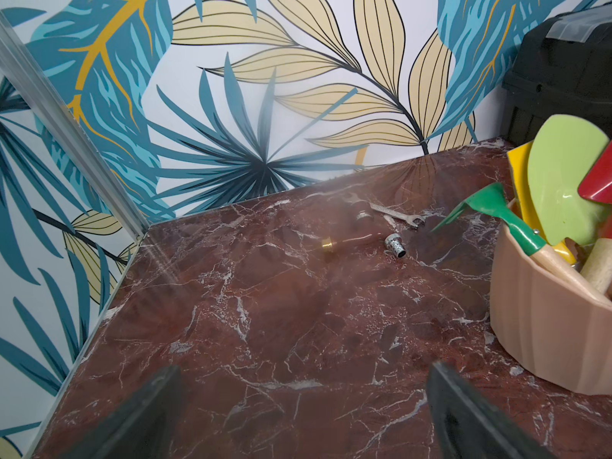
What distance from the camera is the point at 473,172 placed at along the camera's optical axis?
47.2cm

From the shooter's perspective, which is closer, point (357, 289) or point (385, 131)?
point (357, 289)

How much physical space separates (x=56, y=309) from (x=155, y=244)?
0.543 feet

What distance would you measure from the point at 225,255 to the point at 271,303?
0.138 m

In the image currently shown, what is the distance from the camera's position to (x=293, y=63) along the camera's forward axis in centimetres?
44.9

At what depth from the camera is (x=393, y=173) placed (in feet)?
1.697

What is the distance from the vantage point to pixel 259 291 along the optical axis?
1.200 ft

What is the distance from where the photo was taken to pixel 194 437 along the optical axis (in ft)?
0.825

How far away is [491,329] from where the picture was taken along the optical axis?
0.271 m

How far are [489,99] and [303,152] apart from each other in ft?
1.293

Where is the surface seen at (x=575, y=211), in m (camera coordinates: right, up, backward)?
(0.231, 0.014, -0.223)

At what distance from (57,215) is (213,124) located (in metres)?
0.295

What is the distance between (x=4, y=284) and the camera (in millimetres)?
329

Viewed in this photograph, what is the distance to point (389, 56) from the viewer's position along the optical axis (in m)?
0.464

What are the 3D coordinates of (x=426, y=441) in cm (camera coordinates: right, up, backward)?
(10.2, -16.7, -21.8)

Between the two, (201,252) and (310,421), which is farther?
(201,252)

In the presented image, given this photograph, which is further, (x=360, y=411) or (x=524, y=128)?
(x=524, y=128)

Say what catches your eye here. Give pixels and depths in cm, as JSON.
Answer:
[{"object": "yellow spade", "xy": [521, 171], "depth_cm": 21.4}, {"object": "metal wrench", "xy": [392, 212], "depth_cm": 42.6}, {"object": "light green spade", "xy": [564, 175], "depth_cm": 21.9}, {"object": "green rake", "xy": [487, 202], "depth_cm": 21.0}]
